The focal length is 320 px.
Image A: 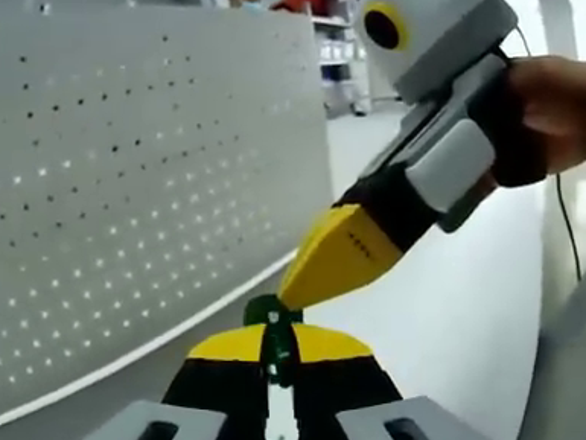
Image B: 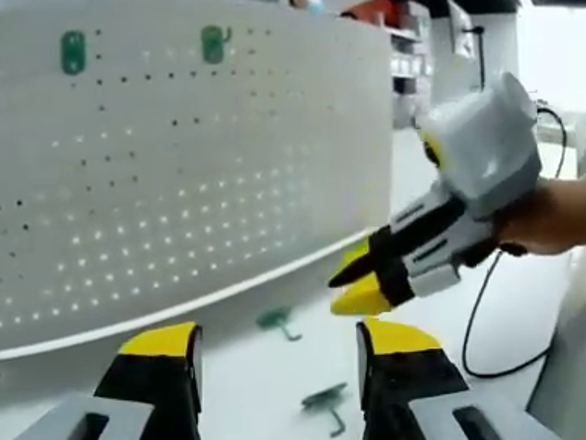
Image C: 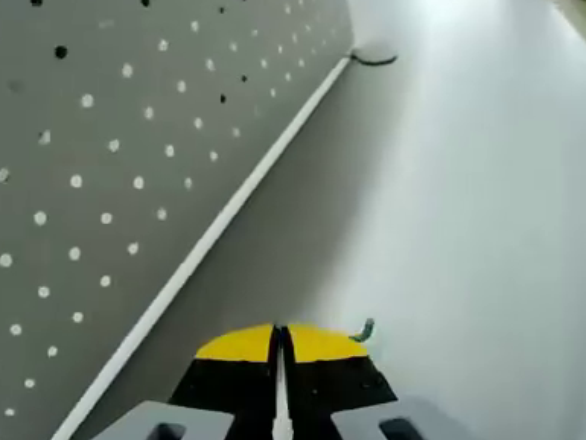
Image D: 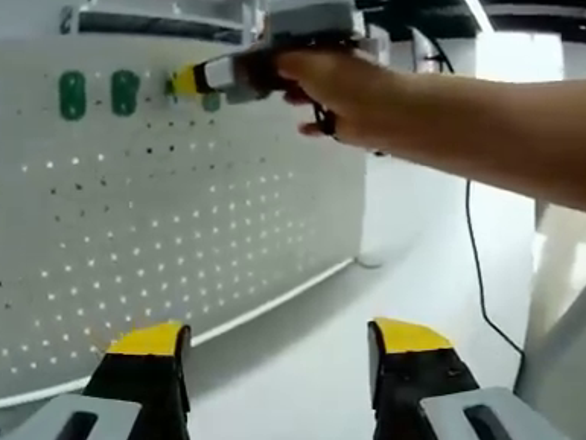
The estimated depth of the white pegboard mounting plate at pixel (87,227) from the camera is 266 mm.
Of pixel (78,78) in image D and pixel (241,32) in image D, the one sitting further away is pixel (241,32) in image D.
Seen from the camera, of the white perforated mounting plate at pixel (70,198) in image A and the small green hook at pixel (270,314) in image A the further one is the white perforated mounting plate.
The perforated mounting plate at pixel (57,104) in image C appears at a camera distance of 101 mm.
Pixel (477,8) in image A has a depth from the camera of 104 mm.
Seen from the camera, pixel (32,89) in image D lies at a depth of 192 mm.
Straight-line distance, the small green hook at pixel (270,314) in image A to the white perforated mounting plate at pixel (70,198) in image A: 235 mm.
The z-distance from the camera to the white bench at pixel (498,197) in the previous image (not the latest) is 187 mm.
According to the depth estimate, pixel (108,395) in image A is 268 mm from the camera.
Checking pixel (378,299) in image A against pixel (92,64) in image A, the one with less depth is pixel (92,64) in image A.
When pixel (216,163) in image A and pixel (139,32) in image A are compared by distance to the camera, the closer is pixel (139,32) in image A.
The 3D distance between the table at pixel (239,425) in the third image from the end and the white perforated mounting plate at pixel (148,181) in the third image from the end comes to 256 mm.
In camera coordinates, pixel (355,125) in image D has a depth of 208 mm.
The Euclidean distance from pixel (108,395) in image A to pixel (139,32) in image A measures 381 mm.
